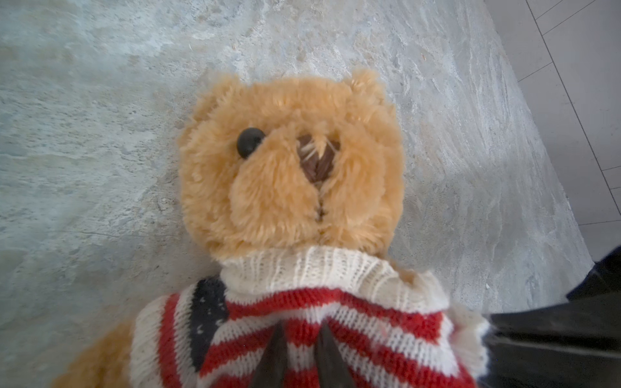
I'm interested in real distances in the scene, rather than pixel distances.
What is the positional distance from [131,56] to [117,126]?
1.97 inches

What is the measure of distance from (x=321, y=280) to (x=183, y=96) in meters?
0.154

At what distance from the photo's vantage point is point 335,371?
0.064 metres

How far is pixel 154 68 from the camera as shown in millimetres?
151

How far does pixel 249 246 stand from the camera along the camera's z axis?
88 millimetres

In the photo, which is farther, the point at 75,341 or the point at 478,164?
the point at 478,164

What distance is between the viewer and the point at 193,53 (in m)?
0.166

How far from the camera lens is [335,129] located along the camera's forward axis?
3.79 inches

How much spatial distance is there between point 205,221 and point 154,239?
57 millimetres

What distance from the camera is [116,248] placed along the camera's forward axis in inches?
4.74

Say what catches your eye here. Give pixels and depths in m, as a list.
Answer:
- red-and-white striped sweater (336, 301): 0.085 m

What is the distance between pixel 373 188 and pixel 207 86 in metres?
0.147

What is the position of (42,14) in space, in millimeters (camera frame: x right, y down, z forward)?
(-154, -109, 130)

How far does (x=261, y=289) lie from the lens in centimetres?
8.1

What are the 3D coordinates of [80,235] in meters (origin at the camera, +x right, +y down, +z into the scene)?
(-0.117, 0.014, 0.115)

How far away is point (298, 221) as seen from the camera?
0.281 feet

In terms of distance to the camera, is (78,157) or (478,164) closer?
(78,157)
